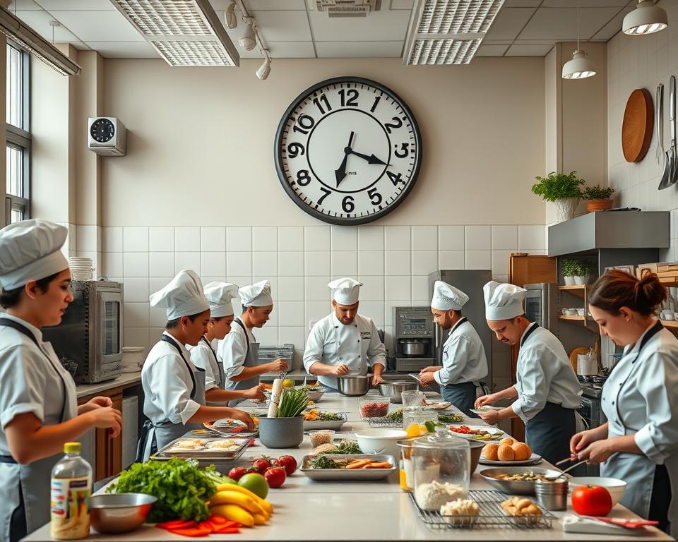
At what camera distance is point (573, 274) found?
17.8 ft

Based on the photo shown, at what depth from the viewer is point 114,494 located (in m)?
1.89

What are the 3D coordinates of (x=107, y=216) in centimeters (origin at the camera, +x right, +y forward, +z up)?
(-203, 618, 48)

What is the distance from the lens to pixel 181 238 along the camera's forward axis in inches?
243

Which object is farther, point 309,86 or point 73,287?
point 309,86

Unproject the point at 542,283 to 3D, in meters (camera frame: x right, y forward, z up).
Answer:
(1.66, 5.73, -0.10)

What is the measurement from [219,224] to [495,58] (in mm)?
2826

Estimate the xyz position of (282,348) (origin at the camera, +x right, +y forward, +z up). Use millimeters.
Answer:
(-475, 5887, -652)

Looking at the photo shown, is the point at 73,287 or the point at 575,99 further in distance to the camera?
the point at 575,99

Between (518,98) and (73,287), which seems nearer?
(73,287)

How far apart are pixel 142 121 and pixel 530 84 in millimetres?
3418

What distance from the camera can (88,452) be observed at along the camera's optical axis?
15.0ft

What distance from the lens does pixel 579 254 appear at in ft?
18.6

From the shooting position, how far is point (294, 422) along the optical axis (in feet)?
9.23

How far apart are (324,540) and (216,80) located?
5139mm

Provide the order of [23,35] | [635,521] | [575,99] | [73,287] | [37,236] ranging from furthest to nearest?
[575,99]
[73,287]
[23,35]
[37,236]
[635,521]

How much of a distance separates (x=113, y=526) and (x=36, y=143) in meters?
4.93

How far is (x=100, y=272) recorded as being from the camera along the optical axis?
20.2 feet

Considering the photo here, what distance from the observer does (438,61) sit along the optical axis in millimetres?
5531

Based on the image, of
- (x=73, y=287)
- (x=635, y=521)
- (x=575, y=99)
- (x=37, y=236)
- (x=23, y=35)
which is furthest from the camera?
(x=575, y=99)

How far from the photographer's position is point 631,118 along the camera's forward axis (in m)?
5.23

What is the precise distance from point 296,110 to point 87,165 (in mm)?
1873

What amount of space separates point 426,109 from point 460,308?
2.13m
